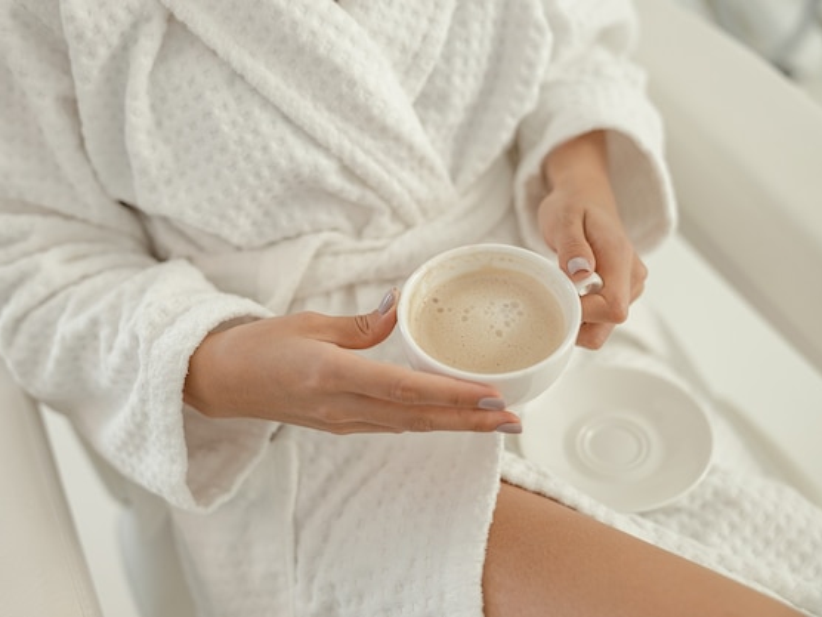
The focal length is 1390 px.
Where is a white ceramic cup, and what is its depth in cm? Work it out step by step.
Position in the image: (503, 261)
Endpoints: (401, 290), (577, 332)
Span in the image = √((577 − 401)² + (332 − 290)²) = 181 px
True span ≈ 9.1 cm
Distance from the camera = focal length × true span / span in the image = 1390 × 9.1 / 181 = 69.9 cm
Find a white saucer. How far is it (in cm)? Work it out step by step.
Position in the image: (620, 435)
Endpoints: (524, 415), (710, 456)
Span in the image = √((710 − 524)² + (456 − 415)²) = 190 px
True span ≈ 11.8 cm
Distance from the camera = focal length × true span / span in the image = 1390 × 11.8 / 190 = 86.3 cm
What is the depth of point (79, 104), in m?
0.790
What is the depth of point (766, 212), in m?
0.886
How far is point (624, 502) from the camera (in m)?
0.828
